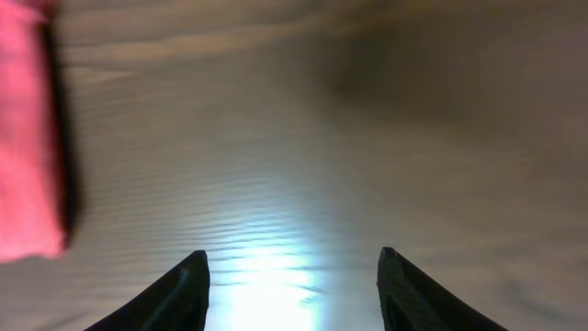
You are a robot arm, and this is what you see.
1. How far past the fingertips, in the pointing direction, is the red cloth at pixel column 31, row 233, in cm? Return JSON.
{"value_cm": 12.1}
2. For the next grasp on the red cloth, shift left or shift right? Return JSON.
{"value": "left"}
